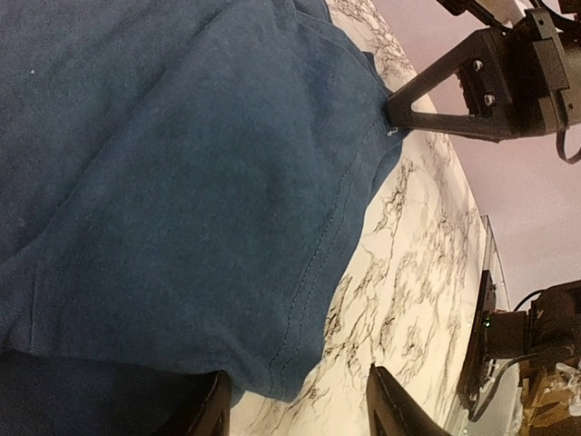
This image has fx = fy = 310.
The photo places the surface at (301, 248) at a depth of 6 in.
The 3D distance between the surface at (379, 243) and the surface at (466, 19) comes to 13 in.
The surface at (103, 407) has a depth from the camera of 3 in.
Of the surface at (115, 232) and the surface at (468, 387), the one nearer the lens is the surface at (115, 232).
The depth of the surface at (466, 19) is 11 in.
Straight-line distance, the surface at (301, 248) to the surface at (468, 387): 11 in.
